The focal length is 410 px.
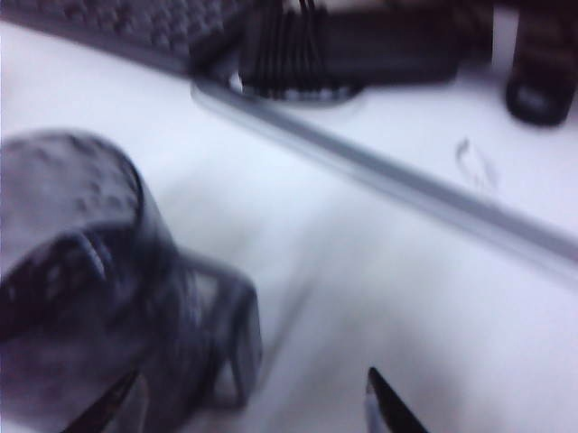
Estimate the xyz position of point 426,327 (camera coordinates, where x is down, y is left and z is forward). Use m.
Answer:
(0.050, -0.059, 0.182)

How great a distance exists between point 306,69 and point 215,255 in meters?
0.14

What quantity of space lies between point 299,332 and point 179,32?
244 mm

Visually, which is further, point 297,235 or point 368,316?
point 297,235

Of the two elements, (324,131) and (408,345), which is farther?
(324,131)

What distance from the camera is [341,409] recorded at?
6.46 inches

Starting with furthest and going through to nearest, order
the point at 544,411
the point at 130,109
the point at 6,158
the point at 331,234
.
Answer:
1. the point at 130,109
2. the point at 331,234
3. the point at 544,411
4. the point at 6,158

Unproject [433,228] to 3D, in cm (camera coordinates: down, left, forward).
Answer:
(0.7, -7.3, 21.5)

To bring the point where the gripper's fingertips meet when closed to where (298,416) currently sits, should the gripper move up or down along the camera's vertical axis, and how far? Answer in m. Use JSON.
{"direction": "down", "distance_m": 0.043}

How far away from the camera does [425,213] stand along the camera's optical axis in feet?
0.73

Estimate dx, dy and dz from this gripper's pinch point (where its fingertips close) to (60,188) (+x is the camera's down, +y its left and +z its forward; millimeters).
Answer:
(-45, 62, 30)

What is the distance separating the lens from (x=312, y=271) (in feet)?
0.67

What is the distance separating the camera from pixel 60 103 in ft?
1.04

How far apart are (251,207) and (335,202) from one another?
0.05 meters

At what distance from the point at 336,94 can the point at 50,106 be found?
217mm

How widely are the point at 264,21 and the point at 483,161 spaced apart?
18.2cm

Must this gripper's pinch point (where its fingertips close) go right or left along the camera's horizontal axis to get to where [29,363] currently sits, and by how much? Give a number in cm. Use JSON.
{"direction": "left", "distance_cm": 5.3}

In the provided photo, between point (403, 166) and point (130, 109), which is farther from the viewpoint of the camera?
point (130, 109)

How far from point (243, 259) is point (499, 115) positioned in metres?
0.19

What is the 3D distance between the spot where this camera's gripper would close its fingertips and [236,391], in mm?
85

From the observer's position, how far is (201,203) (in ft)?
0.79

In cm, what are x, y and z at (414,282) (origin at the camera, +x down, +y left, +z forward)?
(3.2, -5.7, 19.7)

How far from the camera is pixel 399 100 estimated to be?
28.2cm

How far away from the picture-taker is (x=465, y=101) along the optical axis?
0.28 m

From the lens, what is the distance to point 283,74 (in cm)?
27.8

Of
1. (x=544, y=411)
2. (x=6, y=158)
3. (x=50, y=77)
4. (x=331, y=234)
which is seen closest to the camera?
(x=6, y=158)

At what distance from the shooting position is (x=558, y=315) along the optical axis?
18.1 cm
